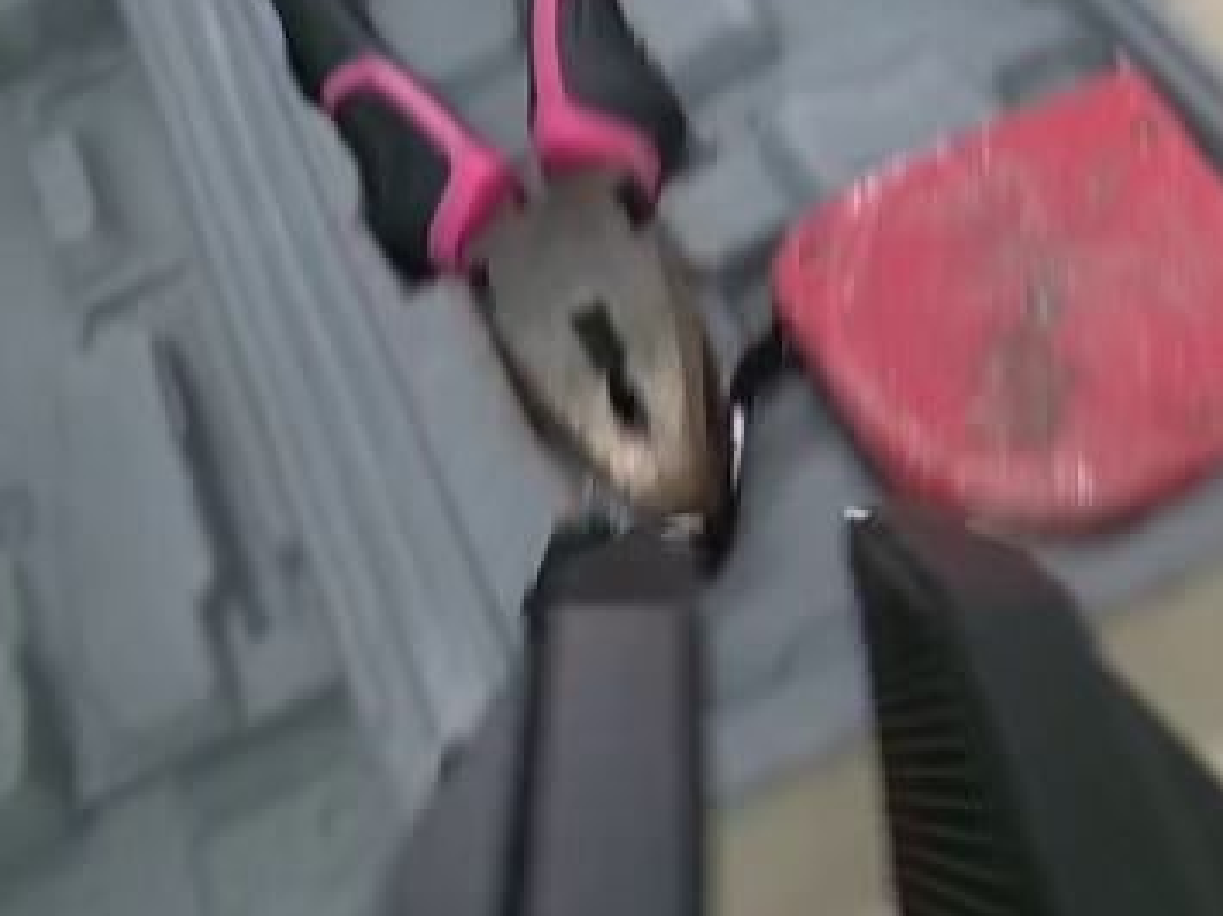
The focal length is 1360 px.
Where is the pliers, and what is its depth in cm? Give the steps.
Pixel: (583, 294)
Endpoints: (382, 246), (676, 102)
Size in pixels = √((676 - 382)² + (246 - 102)²) = 327 px
Actual size ≈ 5.0 cm
Distance = focal length × actual size / size in pixels = 1360 × 5.0 / 327 = 20.8 cm
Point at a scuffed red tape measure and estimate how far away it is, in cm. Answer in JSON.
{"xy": [1042, 318], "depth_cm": 17.6}
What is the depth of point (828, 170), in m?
0.199
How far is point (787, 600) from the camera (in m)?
0.178
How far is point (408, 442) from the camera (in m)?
0.192
